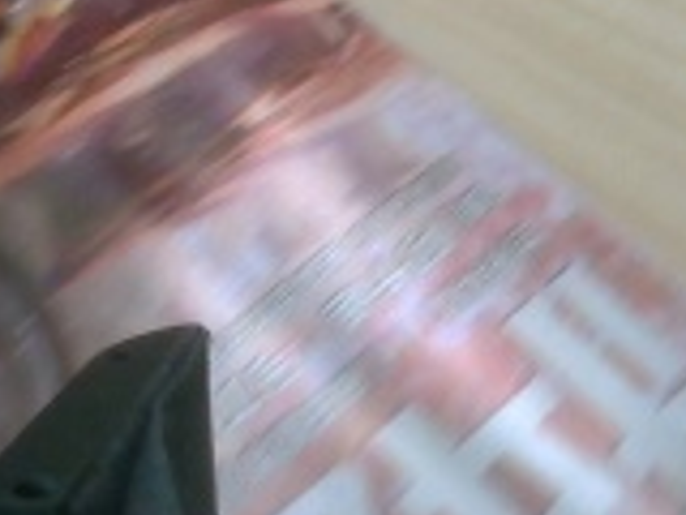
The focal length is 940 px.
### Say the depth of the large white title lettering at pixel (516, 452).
12 centimetres

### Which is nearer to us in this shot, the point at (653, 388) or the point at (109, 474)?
The point at (109, 474)

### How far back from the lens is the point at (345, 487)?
12 centimetres

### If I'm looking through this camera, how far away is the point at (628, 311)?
13 centimetres

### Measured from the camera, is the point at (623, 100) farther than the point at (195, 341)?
Yep

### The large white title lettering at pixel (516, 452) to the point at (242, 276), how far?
5 centimetres

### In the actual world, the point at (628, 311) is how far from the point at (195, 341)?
7 centimetres

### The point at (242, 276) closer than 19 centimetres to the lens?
Yep

